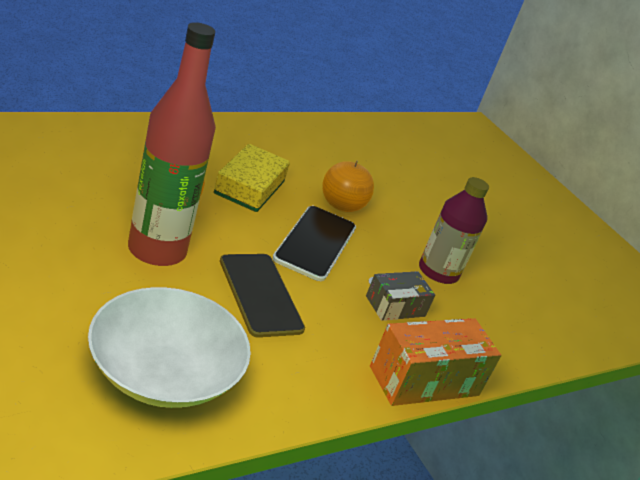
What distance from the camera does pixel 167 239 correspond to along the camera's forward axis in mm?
1001

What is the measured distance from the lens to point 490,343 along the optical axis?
963mm

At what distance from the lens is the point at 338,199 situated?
3.950 feet

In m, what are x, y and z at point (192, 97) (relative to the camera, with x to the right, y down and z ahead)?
(-0.141, -0.158, 0.911)

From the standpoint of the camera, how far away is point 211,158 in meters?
1.261

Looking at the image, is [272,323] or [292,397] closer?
[292,397]

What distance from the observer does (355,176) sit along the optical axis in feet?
3.934

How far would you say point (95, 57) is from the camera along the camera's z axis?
3157mm

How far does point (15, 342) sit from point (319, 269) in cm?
40.0

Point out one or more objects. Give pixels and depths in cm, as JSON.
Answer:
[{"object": "box", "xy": [400, 295], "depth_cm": 104.3}, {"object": "sponge", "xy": [251, 177], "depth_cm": 117.6}]

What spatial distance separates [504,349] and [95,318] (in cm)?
52.9

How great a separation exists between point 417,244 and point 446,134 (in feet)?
1.329

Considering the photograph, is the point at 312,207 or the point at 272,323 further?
the point at 312,207

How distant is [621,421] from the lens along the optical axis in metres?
1.453

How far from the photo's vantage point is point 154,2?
374.2 centimetres

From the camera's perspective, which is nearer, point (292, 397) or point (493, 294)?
point (292, 397)

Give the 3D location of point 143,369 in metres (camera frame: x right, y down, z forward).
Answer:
(-0.188, 0.138, 0.875)

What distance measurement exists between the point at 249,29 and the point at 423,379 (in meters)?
3.111
